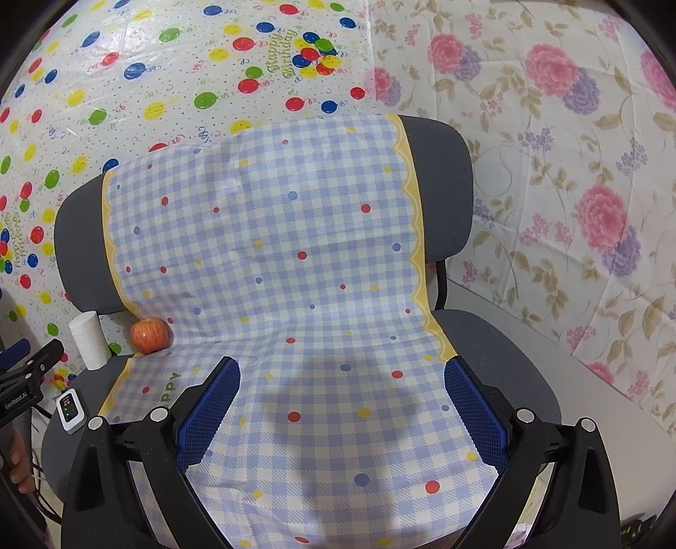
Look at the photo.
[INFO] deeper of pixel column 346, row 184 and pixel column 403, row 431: Pixel column 346, row 184
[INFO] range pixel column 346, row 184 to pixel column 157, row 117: 46.0 centimeters
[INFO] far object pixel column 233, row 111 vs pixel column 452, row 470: Pixel column 233, row 111
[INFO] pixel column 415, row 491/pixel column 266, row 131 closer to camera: Pixel column 415, row 491
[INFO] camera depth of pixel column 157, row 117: 36.9 centimeters
